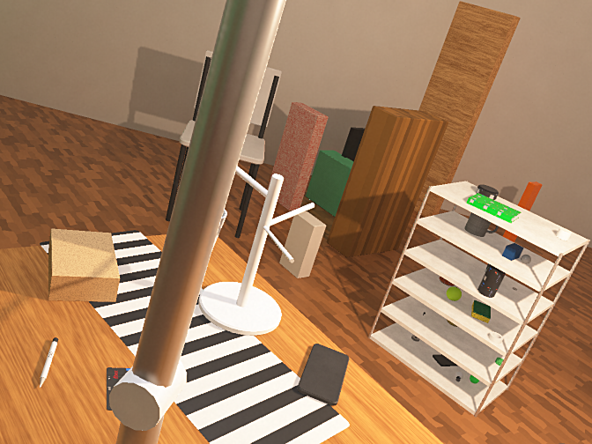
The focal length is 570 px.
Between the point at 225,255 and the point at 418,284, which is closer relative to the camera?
the point at 225,255

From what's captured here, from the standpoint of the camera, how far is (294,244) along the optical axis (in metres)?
2.846

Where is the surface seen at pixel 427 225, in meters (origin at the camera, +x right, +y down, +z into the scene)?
(0.524, 0.016, 2.292)

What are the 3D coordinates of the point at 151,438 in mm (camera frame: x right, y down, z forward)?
(-157, 235, 618)

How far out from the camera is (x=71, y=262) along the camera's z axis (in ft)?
3.189

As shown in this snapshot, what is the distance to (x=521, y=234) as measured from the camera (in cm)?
205.2

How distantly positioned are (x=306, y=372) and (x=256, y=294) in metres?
0.218

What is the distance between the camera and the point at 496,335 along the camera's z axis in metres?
2.220

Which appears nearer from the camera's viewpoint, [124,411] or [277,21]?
[277,21]

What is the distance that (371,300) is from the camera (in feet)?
9.395

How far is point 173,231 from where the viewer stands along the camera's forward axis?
517 millimetres

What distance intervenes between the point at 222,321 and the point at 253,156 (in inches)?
77.76

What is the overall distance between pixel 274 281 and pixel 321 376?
5.953 feet

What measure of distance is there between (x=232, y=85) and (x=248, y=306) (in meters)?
0.674

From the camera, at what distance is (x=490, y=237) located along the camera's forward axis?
2.369m

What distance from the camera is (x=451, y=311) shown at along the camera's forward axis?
232.2 centimetres

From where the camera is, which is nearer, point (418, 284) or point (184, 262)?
point (184, 262)
